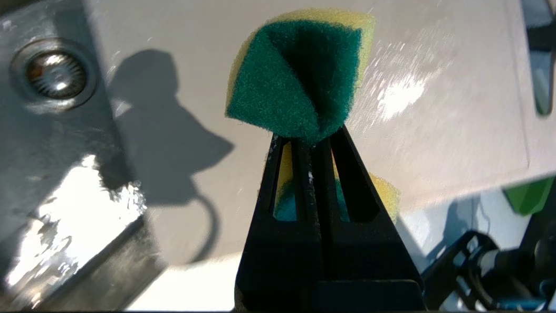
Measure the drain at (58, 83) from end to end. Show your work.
Actual size ≈ 11.9 cm
Endpoints: (38, 40), (69, 107)
Apparent size = √((69 − 38)² + (107 − 40)²) = 74 px
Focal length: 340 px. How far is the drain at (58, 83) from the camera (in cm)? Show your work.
Distance from the camera = focal length × actual size / apparent size = 340 × 11.9 / 74 = 54.7 cm
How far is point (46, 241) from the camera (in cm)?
51.3
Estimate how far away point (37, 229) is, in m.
0.511
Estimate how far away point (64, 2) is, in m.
0.583
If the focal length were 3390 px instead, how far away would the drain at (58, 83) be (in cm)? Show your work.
Distance from the camera = focal length × actual size / apparent size = 3390 × 11.9 / 74 = 545.1 cm
